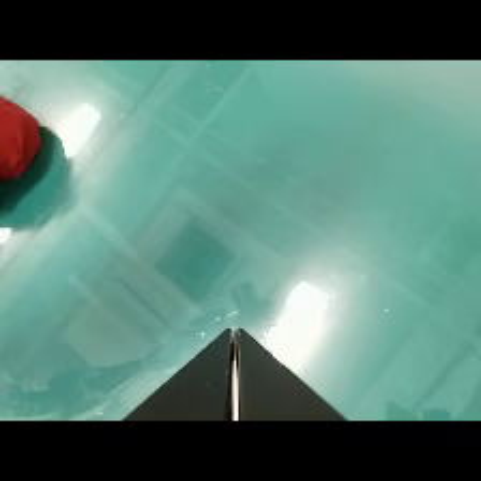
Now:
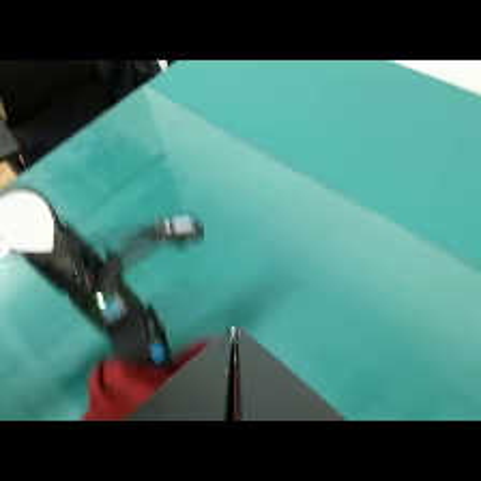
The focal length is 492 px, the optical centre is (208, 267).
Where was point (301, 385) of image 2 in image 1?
on the gripper
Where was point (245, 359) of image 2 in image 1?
on the gripper
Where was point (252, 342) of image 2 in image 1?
on the gripper
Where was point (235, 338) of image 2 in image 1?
on the gripper
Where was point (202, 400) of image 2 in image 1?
on the gripper
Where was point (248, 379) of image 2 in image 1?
on the gripper
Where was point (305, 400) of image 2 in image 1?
on the gripper
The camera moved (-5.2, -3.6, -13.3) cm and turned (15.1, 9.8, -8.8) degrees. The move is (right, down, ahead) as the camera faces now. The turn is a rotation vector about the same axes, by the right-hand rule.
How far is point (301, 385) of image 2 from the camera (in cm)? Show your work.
In image 1: it moves with the camera, so can't triangulate
Depth by eye ≈ 12.1 cm
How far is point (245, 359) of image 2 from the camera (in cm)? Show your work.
In image 1: it moves with the camera, so can't triangulate
Depth by eye ≈ 13.8 cm
